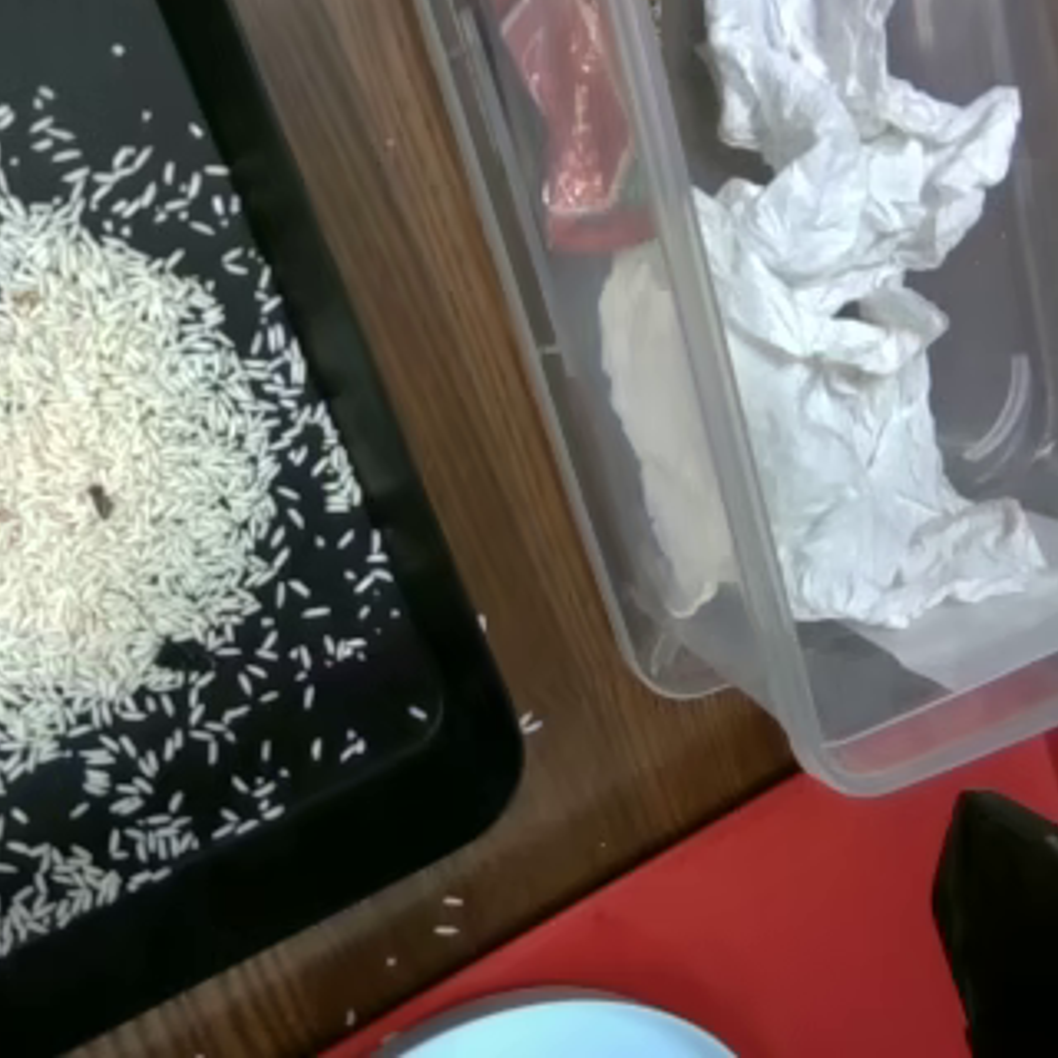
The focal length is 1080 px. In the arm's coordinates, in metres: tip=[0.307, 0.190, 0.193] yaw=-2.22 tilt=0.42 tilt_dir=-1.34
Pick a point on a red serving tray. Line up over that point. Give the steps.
Red serving tray: pixel (765, 930)
Going straight down, the gripper lands at: (216, 488)
Gap right in the image: about 0.182 m
Gap up in the image: about -0.162 m
Image right, in the arm's axes = (cos(yaw), sin(yaw)) = (cos(-2.22), sin(-2.22)) = (-0.605, -0.797)
Image up, in the arm's axes = (-sin(yaw), cos(yaw)) = (0.797, -0.605)
Move = gap right * image right + gap up * image up = 0.182 * (-0.605, -0.797) + (-0.162) * (0.797, -0.605) = (-0.239, -0.047) m
Goal = tip + move = (0.307, 0.190) + (-0.239, -0.047) = (0.068, 0.143) m
Distance to move = sqrt((-0.239)^2 + (-0.047)^2) = 0.244 m
Lined up before moving (within 0.02 m)? 0.244 >= 0.02, so no
